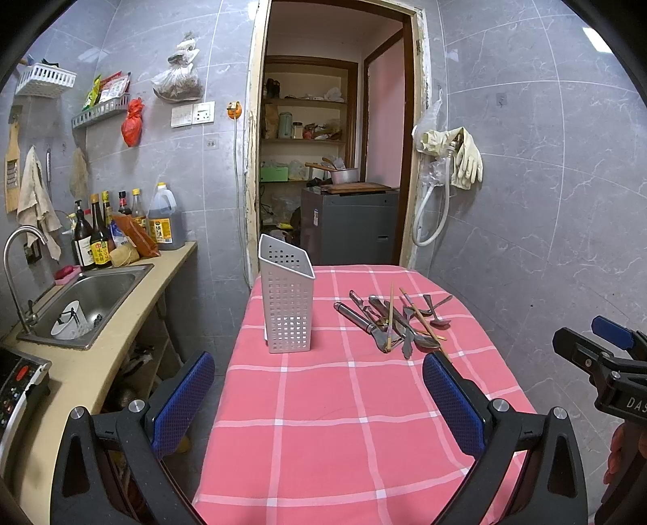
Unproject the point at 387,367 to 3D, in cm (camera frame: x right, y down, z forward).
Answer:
(10.6, 13.5, 36.4)

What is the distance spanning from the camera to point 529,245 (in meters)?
0.578

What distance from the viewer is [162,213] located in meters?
0.739

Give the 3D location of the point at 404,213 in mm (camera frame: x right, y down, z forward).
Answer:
(402, -321, 1096)

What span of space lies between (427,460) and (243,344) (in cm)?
33.8

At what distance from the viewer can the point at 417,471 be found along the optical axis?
0.200m

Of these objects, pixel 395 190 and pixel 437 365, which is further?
pixel 395 190

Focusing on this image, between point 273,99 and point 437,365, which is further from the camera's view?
point 273,99

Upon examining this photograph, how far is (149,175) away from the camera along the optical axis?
28.85 inches

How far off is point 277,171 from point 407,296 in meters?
1.735

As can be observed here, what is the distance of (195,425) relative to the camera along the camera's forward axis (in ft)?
2.989

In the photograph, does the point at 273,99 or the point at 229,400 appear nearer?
the point at 229,400

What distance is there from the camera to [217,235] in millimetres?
911

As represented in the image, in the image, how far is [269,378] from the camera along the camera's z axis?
34.1 centimetres

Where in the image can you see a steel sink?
[87,299]

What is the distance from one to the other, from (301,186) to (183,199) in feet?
4.657

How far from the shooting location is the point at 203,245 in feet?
2.997

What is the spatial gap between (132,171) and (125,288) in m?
0.474
